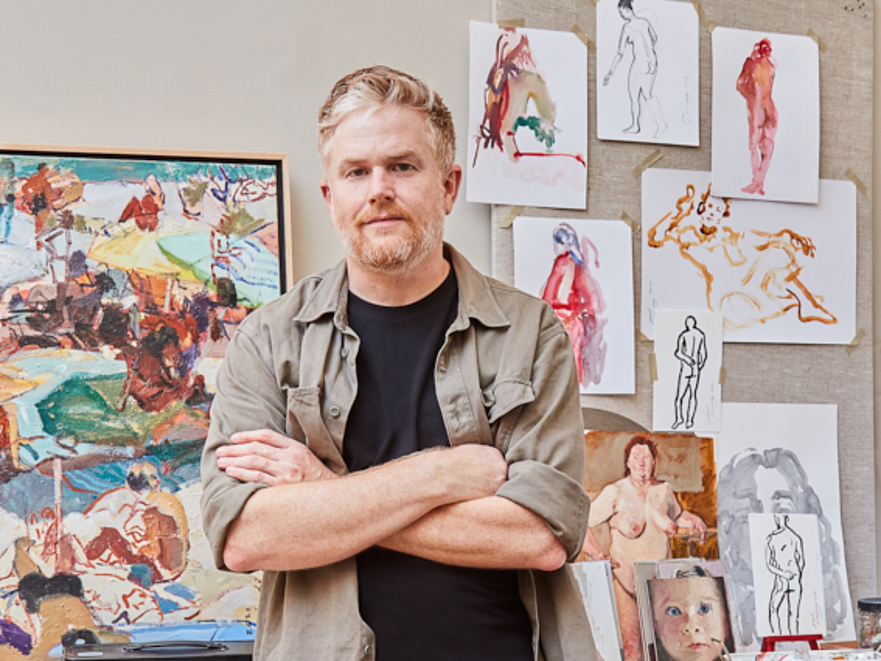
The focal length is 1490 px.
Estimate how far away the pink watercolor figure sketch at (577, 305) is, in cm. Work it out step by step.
Opposite edges: (560, 223), (588, 387)
Physical size ≈ 30.9 cm
Apparent size = sqrt((588 - 560)^2 + (387 - 223)^2) = 166 px
Depth = focal length * physical size / apparent size = 1490 * 30.9 / 166 = 277.4 cm
